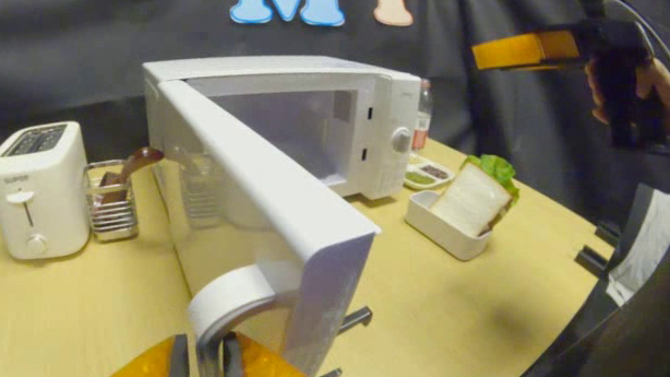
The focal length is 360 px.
What distance is there between the spot at pixel (183,307) and the spot at pixel (264,78), in metres? Answer: Just about 0.361 meters.
whats closer to the camera the spot at pixel (444,238) or the spot at pixel (219,48) Answer: The spot at pixel (444,238).
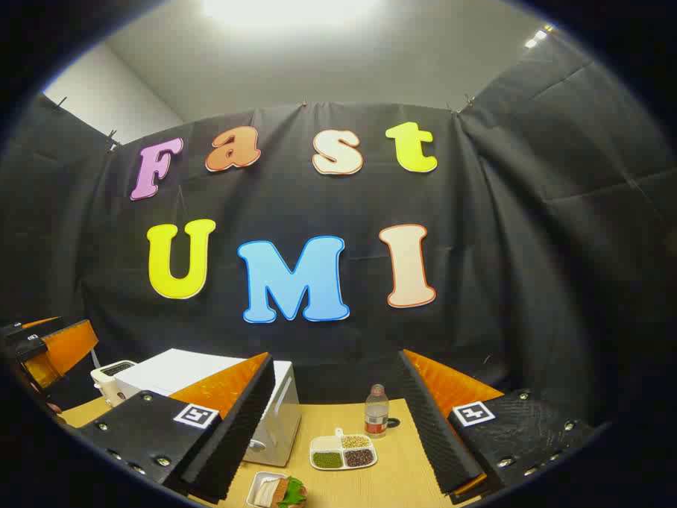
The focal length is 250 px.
What distance is there between the spot at pixel (191,220) and the spot at pixel (488,165), in metres? Answer: Just about 1.178 meters.
